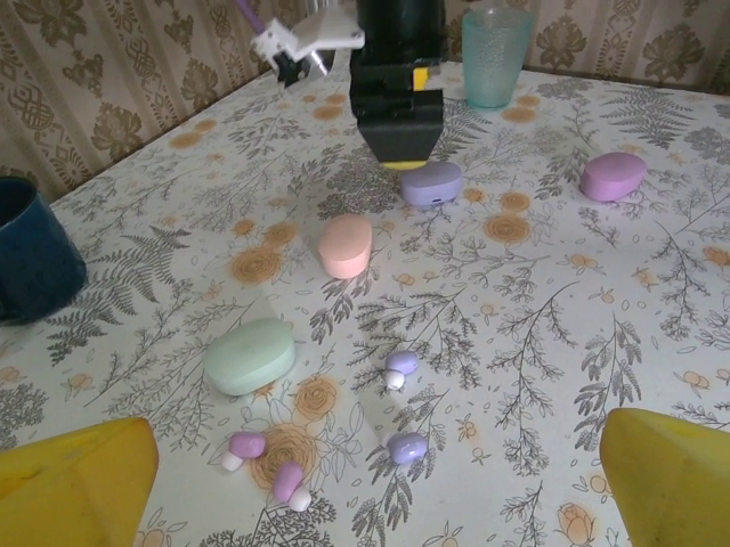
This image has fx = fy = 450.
If an object sitting exactly at the photo's centre swapped places with the lilac charging case at (x=611, y=176), which way would the lilac charging case at (x=611, y=176) move, right or left? -> left
Is the teal cup closer to the image's right edge than to its left edge? -> yes
